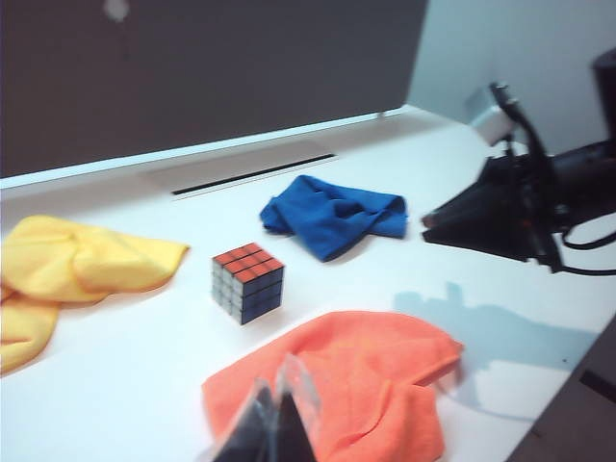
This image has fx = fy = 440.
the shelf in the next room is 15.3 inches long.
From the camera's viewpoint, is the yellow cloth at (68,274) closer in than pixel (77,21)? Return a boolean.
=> True
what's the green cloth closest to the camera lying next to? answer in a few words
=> that cloth is orange-red, not green; it's by the puzzle cube
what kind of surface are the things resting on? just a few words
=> a white tabletop
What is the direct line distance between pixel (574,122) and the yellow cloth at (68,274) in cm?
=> 112.2 centimeters
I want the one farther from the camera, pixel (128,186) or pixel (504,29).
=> Pixel (504,29)
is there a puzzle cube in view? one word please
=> yes
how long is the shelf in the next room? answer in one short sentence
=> the shelf in the next room is 15.3 inches long.
